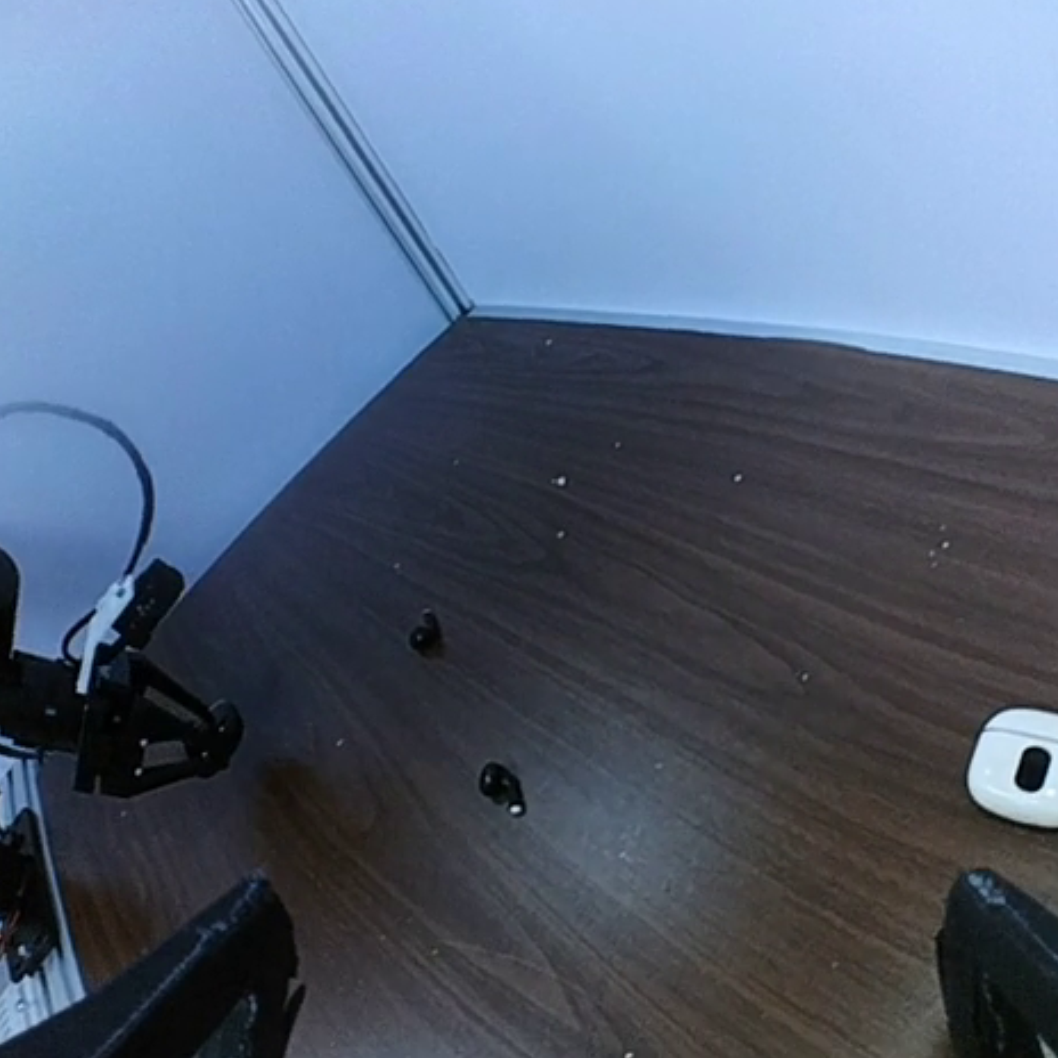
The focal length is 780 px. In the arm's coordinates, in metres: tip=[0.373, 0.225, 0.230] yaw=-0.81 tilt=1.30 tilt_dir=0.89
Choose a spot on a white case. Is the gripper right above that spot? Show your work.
White case: at (1034, 767)
Going straight down, the gripper lands: below the picture
Offset right in the picture ≈ 0.088 m
Offset up in the picture ≈ 0.097 m
Picture right, in the arm's axes = (cos(yaw), sin(yaw)) = (cos(-0.81), sin(-0.81)) = (0.689, -0.724)
Picture up, in the arm's axes = (-sin(yaw), cos(yaw)) = (0.724, 0.689)
Move = offset right * picture right + offset up * picture up = 0.088 * (0.689, -0.724) + 0.097 * (0.724, 0.689) = (0.131, 0.003) m
New position = tip + move = (0.373, 0.225) + (0.131, 0.003) = (0.504, 0.228) m
Distance to move = sqrt(0.131^2 + 0.003^2) = 0.131 m
Lined up (within 0.02 m)? 0.131 >= 0.02, so no
